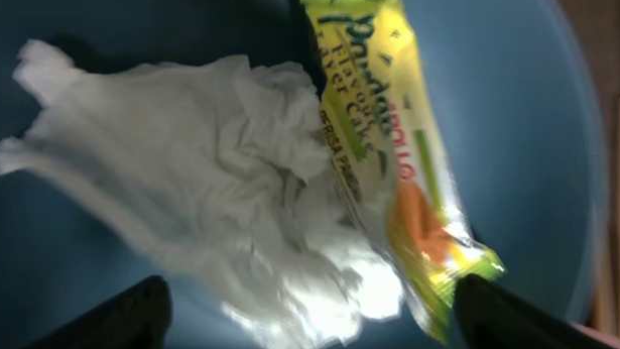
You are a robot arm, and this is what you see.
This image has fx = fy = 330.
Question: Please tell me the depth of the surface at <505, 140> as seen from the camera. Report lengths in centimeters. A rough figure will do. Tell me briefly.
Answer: The surface at <505, 140> lies at roughly 13 cm from the camera.

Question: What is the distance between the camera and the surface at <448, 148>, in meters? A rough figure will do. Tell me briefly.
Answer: The distance from the camera to the surface at <448, 148> is 0.15 m.

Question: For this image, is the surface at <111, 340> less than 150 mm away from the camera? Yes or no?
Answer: Yes

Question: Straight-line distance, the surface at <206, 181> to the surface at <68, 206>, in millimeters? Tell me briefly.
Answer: The distance from the surface at <206, 181> to the surface at <68, 206> is 48 mm.

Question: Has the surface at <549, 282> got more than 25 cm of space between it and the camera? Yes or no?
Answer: No

